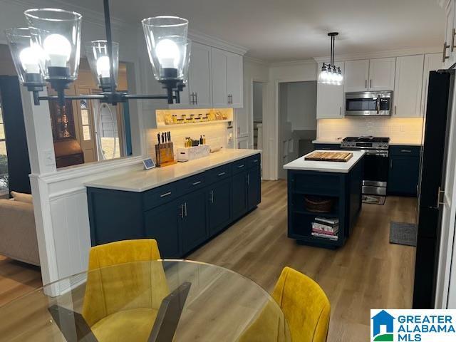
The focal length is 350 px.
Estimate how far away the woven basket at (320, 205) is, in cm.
392.0
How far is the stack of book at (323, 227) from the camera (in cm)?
392.4
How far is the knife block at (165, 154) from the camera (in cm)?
422.7
